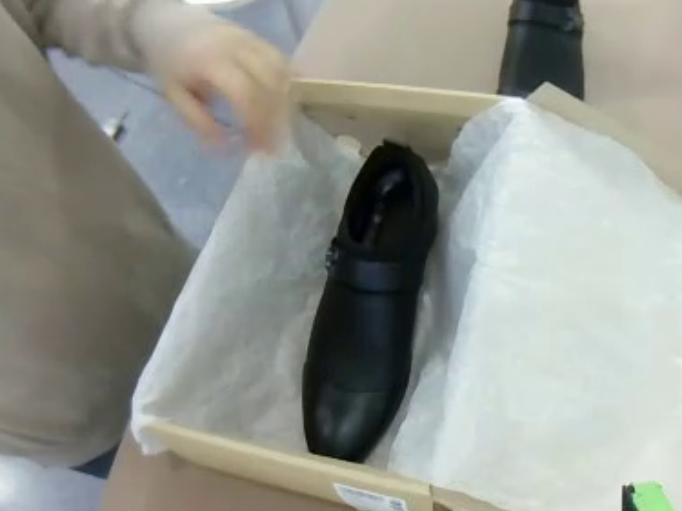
Between the spot at pixel x=286, y=380 and the spot at pixel x=217, y=206, the lens is nearest to the spot at pixel x=286, y=380.
For the spot at pixel x=280, y=251 versus the spot at pixel x=177, y=397, the deeper object is the spot at pixel x=280, y=251.
Given the spot at pixel x=35, y=150 and the spot at pixel x=424, y=508, the farther one from the lens is the spot at pixel x=35, y=150.
Seen from the camera, the spot at pixel x=133, y=380 lies at a depth of 0.69m.
